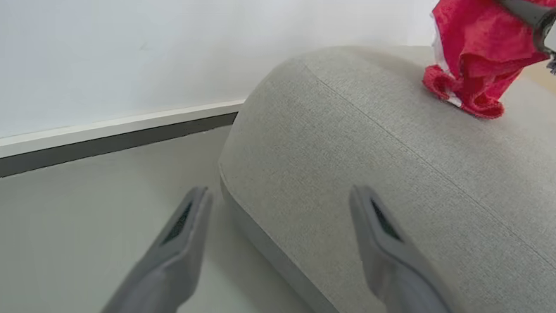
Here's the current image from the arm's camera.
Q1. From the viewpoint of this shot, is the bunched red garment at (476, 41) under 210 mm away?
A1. no

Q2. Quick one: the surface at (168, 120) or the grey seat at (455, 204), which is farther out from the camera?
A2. Probably the surface at (168, 120).

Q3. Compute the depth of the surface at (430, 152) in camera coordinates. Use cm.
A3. The depth is 38.9 cm.

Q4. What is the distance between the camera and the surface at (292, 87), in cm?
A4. 46.1 cm from the camera.

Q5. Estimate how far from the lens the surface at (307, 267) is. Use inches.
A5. Close to 17.5 in.

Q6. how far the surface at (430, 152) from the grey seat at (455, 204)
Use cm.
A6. Estimated: 6.3 cm.

